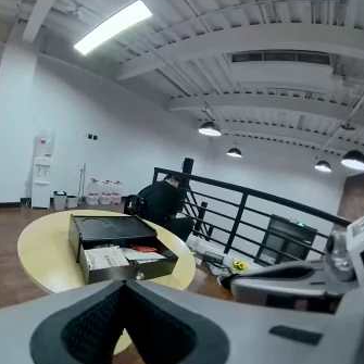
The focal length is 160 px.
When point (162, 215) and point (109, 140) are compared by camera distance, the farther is point (109, 140).
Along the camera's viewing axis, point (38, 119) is 6 feet out.
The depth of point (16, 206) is 6 feet.
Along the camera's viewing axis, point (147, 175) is 14 feet out.
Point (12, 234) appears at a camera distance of 4 feet.
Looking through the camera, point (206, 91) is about 12 feet away.
